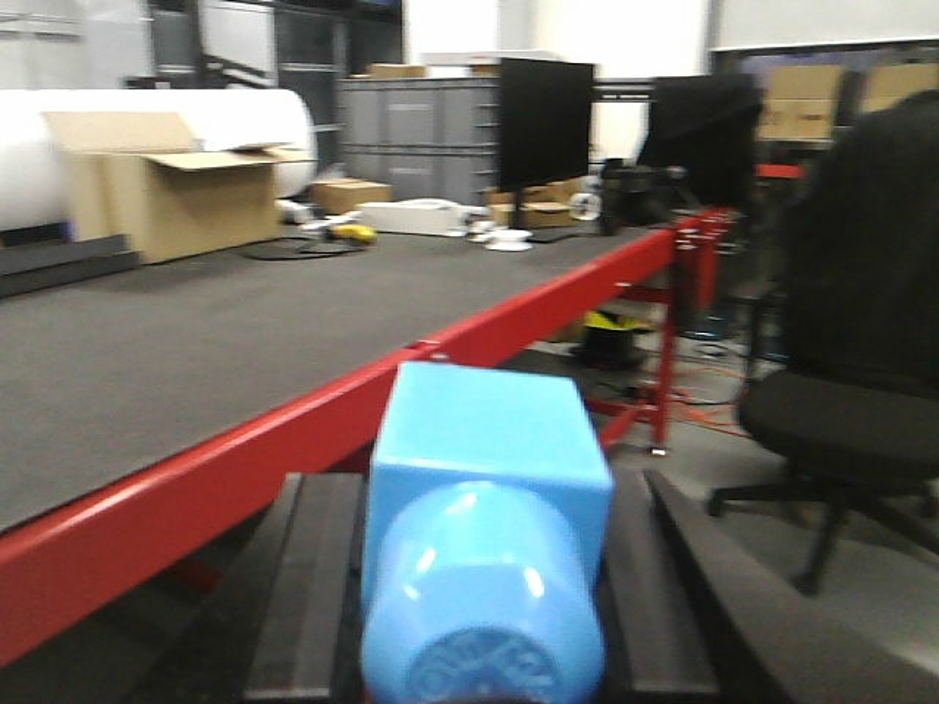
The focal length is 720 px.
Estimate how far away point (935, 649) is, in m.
1.55
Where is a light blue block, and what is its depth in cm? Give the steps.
Position in the image: (487, 486)
Edges: (364, 530), (604, 542)
Apparent size = sqrt((604 - 364)^2 + (542 - 530)^2) = 240 px
Actual size ≈ 3.0 cm
Depth = focal length * actual size / apparent size = 720 * 3.0 / 240 = 9.0 cm
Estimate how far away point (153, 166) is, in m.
1.63
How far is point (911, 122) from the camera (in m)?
1.78
